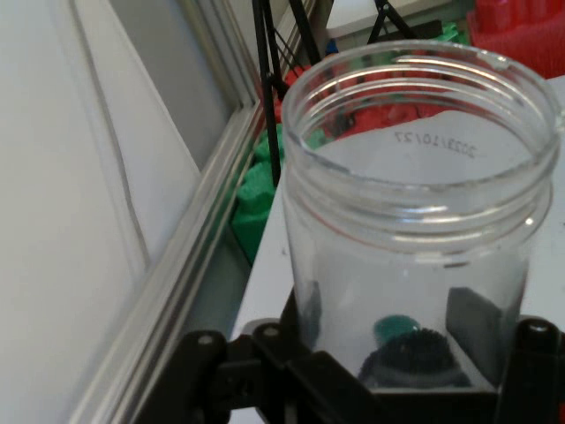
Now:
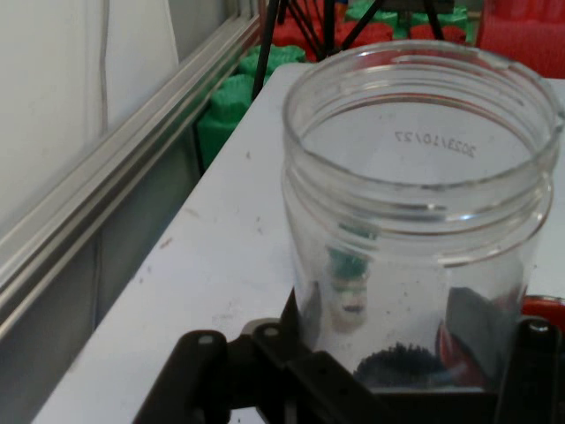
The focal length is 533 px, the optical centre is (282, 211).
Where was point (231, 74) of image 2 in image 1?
[250, 166]
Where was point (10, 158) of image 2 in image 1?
[70, 324]
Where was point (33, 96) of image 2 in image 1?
[76, 260]
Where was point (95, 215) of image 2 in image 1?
[160, 351]
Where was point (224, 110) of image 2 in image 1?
[252, 204]
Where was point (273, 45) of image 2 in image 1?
[278, 124]
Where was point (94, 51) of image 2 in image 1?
[120, 195]
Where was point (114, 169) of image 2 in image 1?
[166, 301]
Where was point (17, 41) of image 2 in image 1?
[48, 217]
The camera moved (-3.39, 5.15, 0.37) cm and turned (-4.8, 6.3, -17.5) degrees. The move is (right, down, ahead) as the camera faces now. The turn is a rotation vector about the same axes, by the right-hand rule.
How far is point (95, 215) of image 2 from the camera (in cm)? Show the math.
Same point in image 1: (160, 351)
Lens distortion: small
Corrected for the turn = (160, 351) rotated by (4.8, -6.3, 17.5) degrees = (69, 256)
Shift in y = 256 − 215 = 41 px
Pixels from centre = 256 − 211 = 45 px
Depth = (focal length × move down − pixels from centre × move ahead) / shift = (533 × 5.15 − 45 × 0.37) / 41 = (2744.95 − 16.65) / 41 = 2728.3 / 41 = 66.5 cm
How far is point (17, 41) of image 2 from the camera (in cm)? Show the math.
Same point in image 1: (48, 217)
Lens distortion: small
Corrected for the turn = (48, 217) rotated by (4.8, -6.3, 17.5) degrees = (-10, 87)
Shift in y = 87 − 41 = 46 px
Pixels from centre = 87 − 211 = -124 px
Depth = (focal length × move down − pixels from centre × move ahead) / shift = (533 × 5.15 − (-124) × 0.37) / 46 = (2744.95 − (-45.88)) / 46 = 2790.83 / 46 = 60.7 cm
